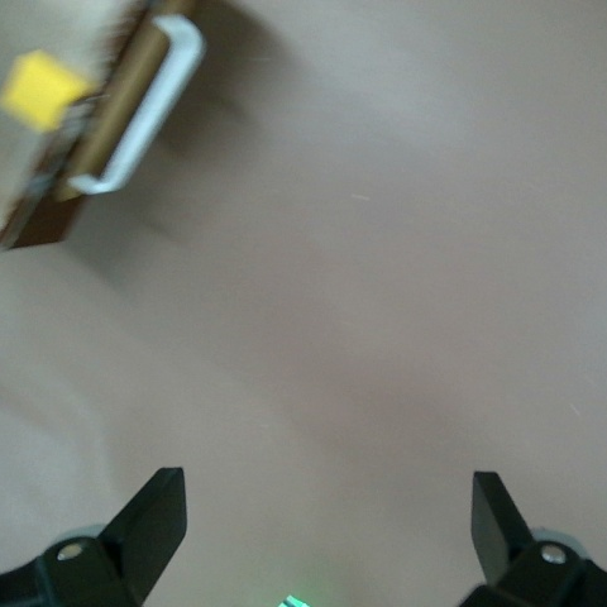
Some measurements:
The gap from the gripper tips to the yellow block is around 42.4 cm.
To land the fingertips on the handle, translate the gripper 13.6 cm to the left, 24.9 cm up and 27.6 cm forward.
